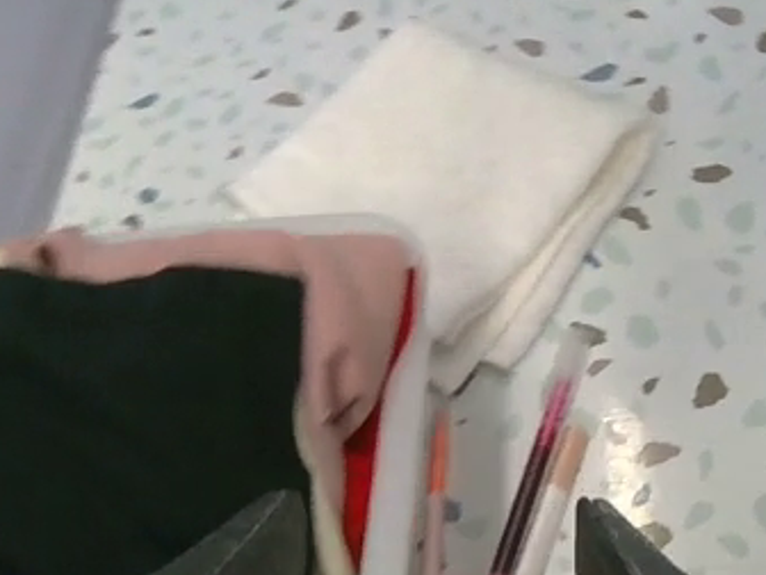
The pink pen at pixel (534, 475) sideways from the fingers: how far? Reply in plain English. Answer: The off-center distance of the pink pen at pixel (534, 475) from the gripper centerline is 1.3in right.
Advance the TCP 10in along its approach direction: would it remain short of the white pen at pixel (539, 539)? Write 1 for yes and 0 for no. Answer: 0
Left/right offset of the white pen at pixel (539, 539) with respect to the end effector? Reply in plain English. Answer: The sideways correction needed to align the end effector with the white pen at pixel (539, 539) is 1.3in right.
